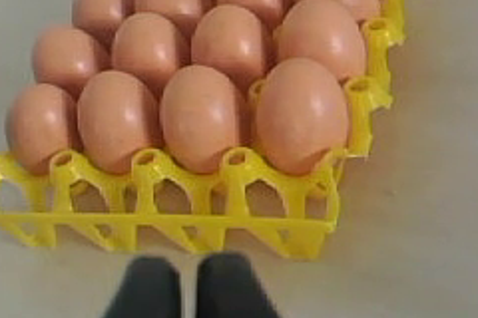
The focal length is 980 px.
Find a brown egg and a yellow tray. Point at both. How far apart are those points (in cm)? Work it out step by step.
Brown egg: pixel (301, 112), depth ≈ 44.9 cm
Yellow tray: pixel (283, 211), depth ≈ 47.0 cm
Difference across the image ≈ 4.9 cm
Depth difference = 47.0 − 44.9 = 2.1 cm
Total distance = √(difference across the image² + depth difference²) = √(4.9² + 2.1²) = 5.3 cm
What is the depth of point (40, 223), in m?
0.50
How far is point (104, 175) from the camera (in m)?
0.49
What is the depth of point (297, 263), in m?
0.45
